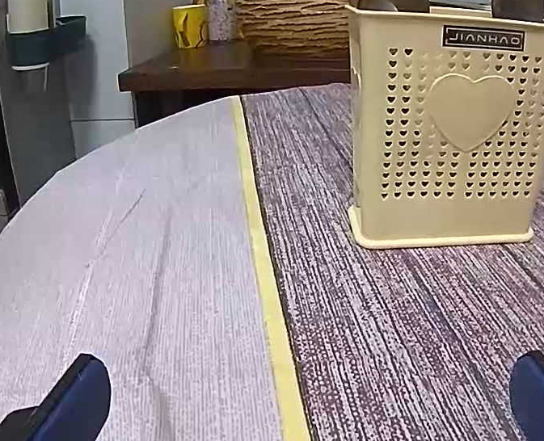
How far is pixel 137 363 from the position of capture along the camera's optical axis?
238 millimetres

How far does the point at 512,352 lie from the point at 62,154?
3.394 ft

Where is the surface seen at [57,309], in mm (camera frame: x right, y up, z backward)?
(-131, -54, -280)

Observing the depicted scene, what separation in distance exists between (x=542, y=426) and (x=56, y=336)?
24.7cm

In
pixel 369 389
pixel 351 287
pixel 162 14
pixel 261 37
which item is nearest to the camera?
pixel 369 389

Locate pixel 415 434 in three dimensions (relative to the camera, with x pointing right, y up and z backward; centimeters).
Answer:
(6.0, -9.2, -19.3)

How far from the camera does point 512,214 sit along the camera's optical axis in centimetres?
31.7

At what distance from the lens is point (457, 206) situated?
315mm

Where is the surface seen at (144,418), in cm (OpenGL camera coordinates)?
(-5.8, -8.8, -20.5)

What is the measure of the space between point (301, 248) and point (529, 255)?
6.21 inches

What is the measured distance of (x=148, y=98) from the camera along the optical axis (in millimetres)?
1020

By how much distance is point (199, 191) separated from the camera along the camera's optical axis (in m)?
0.415

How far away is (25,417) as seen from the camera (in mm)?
78

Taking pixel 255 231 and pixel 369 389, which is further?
pixel 255 231

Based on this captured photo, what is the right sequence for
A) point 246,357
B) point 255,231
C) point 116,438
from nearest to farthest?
point 116,438 → point 246,357 → point 255,231

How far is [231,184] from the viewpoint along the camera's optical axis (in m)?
0.424

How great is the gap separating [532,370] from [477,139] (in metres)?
0.221

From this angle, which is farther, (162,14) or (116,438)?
(162,14)

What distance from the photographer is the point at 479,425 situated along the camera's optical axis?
0.632 feet

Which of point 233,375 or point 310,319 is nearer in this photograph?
point 233,375

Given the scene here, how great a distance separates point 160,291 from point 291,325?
0.084 meters

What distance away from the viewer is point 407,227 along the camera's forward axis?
1.065 feet
